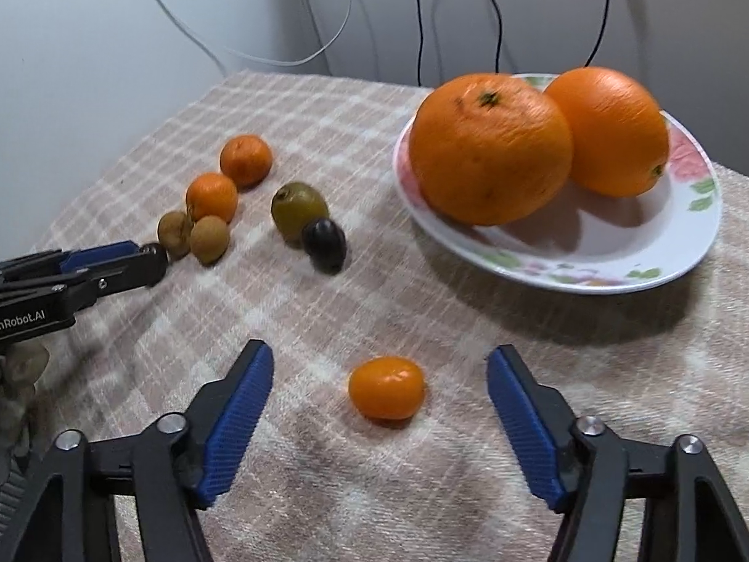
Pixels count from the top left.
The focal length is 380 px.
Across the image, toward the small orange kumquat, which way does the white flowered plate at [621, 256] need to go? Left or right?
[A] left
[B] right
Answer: A
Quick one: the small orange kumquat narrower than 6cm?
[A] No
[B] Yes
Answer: B
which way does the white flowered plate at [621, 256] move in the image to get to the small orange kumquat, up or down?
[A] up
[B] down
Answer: B
